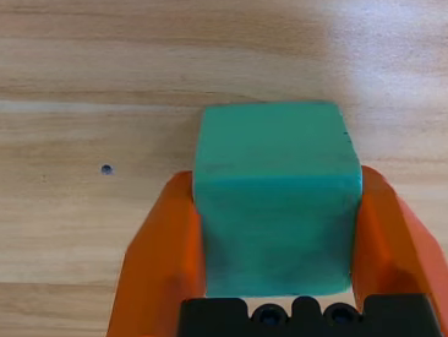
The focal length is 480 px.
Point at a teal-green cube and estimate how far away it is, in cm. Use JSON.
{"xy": [278, 170], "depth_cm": 11.4}
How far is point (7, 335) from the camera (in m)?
0.20
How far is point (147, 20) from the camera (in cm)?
13.3
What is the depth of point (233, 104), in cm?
14.6
